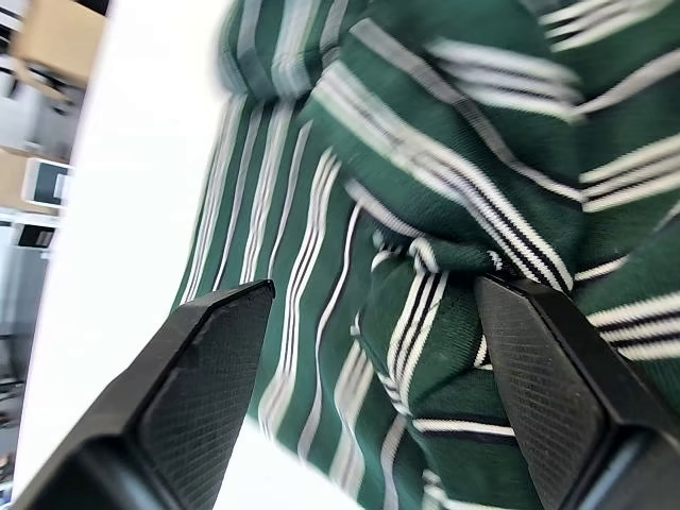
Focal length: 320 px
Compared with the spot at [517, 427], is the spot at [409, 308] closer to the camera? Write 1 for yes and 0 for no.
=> 0
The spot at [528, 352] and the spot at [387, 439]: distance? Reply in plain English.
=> About 6.1 cm, straight-line.
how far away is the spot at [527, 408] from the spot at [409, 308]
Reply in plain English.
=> Straight line: 4.0 cm.
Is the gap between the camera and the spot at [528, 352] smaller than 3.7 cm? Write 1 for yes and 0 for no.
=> 0
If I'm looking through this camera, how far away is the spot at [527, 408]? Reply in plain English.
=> Roughly 7.0 cm.
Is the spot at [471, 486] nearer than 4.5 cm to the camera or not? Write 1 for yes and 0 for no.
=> 0
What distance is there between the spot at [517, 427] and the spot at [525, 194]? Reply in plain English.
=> Straight line: 5.9 cm.
